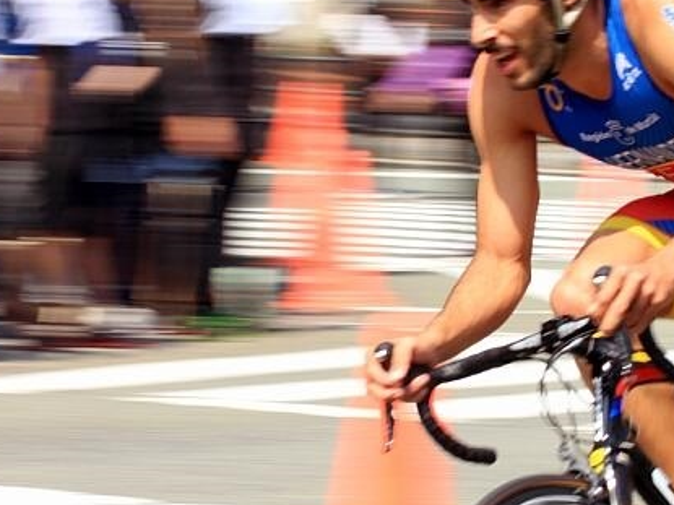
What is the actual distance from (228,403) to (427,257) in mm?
5198

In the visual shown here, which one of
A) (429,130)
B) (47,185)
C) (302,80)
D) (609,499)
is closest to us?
(609,499)

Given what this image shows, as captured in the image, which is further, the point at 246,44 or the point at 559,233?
the point at 559,233

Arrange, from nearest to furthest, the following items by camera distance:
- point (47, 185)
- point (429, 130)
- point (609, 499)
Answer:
point (609, 499), point (47, 185), point (429, 130)

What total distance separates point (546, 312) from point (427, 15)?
7.87 m

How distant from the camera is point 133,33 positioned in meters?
12.9

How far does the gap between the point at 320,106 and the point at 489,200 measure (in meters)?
10.9

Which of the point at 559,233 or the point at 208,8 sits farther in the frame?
the point at 559,233

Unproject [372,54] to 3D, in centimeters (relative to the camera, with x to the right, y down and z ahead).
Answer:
(28, -157, 2215)

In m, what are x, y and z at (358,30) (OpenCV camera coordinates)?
(0.17, -1.79, 22.55)

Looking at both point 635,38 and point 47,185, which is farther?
point 47,185

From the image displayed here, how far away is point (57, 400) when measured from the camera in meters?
11.7

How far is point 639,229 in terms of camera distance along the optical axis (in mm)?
5245

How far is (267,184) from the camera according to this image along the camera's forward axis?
52.0 ft

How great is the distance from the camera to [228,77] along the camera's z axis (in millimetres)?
13175

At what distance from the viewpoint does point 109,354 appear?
42.8ft

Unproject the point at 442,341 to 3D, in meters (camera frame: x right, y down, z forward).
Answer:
(0.19, 0.16, 5.10)

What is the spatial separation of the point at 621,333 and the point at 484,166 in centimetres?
66

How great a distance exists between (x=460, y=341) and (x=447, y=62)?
655 inches

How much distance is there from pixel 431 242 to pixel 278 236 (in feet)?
6.06

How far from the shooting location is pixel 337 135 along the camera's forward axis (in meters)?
16.1

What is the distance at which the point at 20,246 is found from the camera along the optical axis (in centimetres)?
1284

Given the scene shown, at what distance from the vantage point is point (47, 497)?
9.47 m
